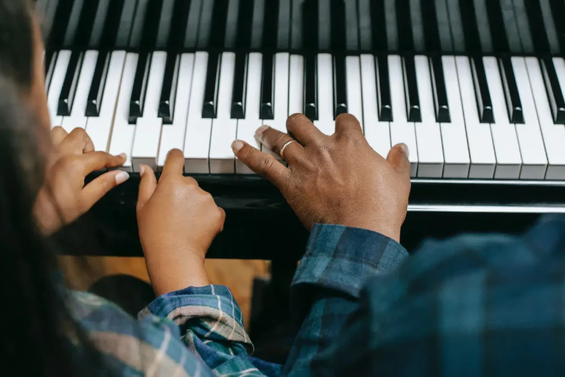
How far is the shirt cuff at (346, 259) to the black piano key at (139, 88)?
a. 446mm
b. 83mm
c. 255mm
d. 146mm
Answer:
c
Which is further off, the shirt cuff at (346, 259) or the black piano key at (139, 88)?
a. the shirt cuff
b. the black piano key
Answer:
b
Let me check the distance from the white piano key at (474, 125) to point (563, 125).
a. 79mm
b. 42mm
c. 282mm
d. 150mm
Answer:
a
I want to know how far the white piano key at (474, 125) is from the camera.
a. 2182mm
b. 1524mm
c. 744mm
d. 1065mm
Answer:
c
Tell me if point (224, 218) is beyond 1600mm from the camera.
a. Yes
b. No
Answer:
b
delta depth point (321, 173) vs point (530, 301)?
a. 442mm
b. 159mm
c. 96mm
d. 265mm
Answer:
d
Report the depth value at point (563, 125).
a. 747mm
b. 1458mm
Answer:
a
